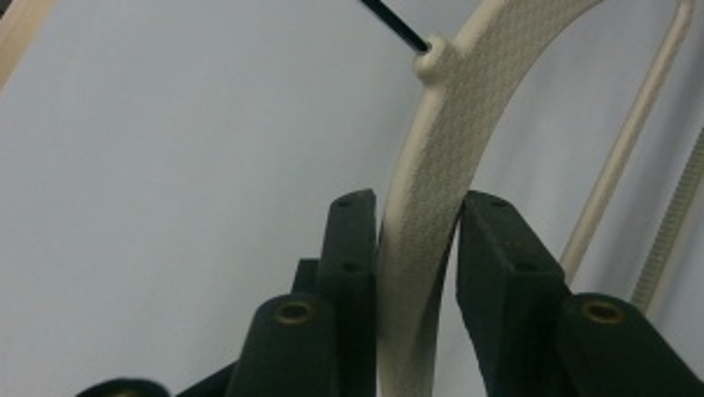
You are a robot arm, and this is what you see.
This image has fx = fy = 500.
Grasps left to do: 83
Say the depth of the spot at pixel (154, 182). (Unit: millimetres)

284 mm

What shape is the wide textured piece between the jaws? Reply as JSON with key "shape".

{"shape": "curved"}

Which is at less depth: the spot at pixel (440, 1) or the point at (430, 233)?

the point at (430, 233)

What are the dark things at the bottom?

Gripper jaws

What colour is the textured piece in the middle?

Cream or beige

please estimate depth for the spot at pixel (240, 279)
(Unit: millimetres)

240 mm

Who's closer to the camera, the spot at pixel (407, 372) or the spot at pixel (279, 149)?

the spot at pixel (407, 372)

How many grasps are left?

There are 83 grasps left to do.

